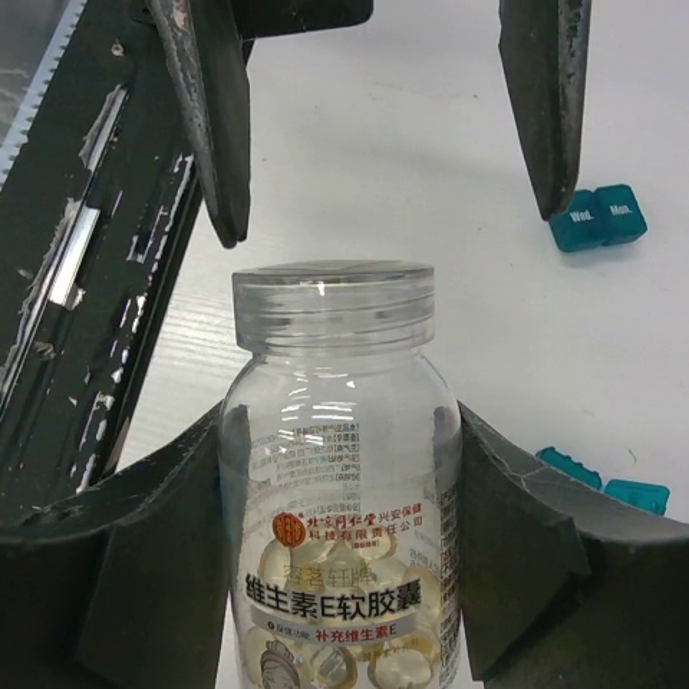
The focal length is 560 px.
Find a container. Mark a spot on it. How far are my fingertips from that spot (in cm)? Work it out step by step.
Where the fingertips would meet: at (344, 409), depth ≈ 14.9 cm
Container: at (340, 419), depth ≈ 9.4 cm
Ahead = object depth − fingertip depth = 9.4 − 14.9 = -5.5 cm
Right of the fingertips ≈ 0.0 cm
Down from the fingertips ≈ -0.5 cm
Total distance = √(ahead² + right² + down²) = √((-5.5)² + 0.0² + (-0.5)²) = 5.5 cm
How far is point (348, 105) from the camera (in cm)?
41.4
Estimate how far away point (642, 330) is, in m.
0.38
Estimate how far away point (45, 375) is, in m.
0.33
